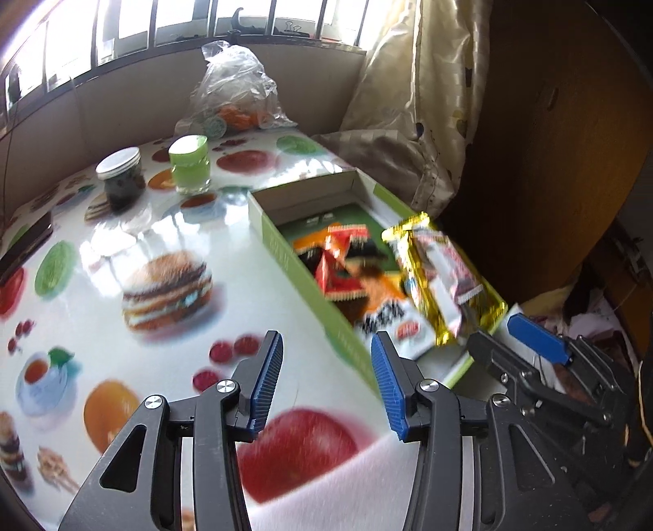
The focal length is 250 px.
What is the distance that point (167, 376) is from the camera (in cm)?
14.7

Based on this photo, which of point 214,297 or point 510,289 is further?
point 510,289

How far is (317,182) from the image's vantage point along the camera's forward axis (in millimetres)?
278

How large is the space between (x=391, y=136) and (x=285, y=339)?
0.59 m

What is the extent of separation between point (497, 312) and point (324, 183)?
0.770 feet

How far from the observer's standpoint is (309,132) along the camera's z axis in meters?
0.64

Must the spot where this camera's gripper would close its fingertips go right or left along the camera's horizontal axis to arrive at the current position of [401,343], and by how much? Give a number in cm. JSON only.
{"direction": "right", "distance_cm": 5.4}

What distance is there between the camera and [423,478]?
0.135 feet

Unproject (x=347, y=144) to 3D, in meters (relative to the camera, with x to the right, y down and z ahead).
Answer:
(0.058, -0.337, 0.591)

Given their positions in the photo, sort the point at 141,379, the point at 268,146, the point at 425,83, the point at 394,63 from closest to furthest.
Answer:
the point at 141,379 → the point at 268,146 → the point at 425,83 → the point at 394,63

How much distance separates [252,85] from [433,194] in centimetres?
49.2

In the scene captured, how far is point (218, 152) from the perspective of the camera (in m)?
0.36

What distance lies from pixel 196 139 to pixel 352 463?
371mm

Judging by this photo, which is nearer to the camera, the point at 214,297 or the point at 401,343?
the point at 401,343

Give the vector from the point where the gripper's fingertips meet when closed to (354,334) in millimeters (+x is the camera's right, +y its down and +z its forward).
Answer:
(19, 3, 27)

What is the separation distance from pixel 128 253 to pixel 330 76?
2.170ft

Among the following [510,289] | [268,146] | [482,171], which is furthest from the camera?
[510,289]

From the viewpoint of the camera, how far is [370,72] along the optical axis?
1.726 ft

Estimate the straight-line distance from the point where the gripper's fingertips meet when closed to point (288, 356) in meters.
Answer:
0.06

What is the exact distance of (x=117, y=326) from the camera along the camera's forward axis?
15.9 cm

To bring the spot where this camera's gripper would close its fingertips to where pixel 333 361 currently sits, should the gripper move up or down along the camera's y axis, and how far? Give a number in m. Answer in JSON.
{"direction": "down", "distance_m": 0.030}

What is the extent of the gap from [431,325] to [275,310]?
0.418 feet

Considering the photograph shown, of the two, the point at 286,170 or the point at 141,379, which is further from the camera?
the point at 286,170

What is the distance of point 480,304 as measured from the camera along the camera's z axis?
191 mm

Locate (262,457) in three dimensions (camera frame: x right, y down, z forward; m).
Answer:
(-0.040, 0.119, 0.128)

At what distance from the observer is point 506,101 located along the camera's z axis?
469 millimetres

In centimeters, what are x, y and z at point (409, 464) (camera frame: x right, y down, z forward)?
(5.8, 13.0, 12.9)
